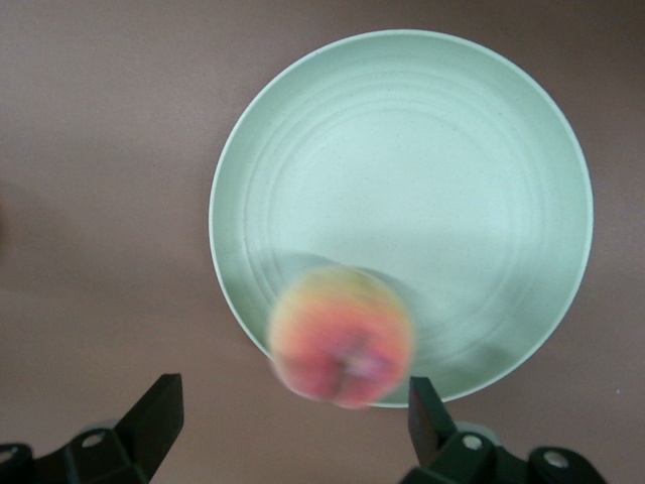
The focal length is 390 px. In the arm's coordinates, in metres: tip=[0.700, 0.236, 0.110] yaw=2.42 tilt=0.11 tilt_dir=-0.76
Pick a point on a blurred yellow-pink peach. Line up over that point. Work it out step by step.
Blurred yellow-pink peach: pixel (341, 335)
Where the gripper would land: (315, 339)
Gap right in the image ≈ 0.015 m
Gap up in the image ≈ 0.003 m
Image right, in the arm's axes = (cos(yaw), sin(yaw)) = (cos(2.42), sin(2.42)) = (-0.751, 0.661)
Image up, in the arm's axes = (-sin(yaw), cos(yaw)) = (-0.661, -0.751)
Move = gap right × image right + gap up × image up = 0.015 × (-0.751, 0.661) + 0.003 × (-0.661, -0.751) = (-0.013, 0.008) m
Goal = tip + move = (0.700, 0.236) + (-0.013, 0.008) = (0.687, 0.244) m
Length of the move = √((-0.013)² + 0.008²) = 0.015 m
Lined up before moving (within 0.02 m)? 0.015 < 0.02, so yes
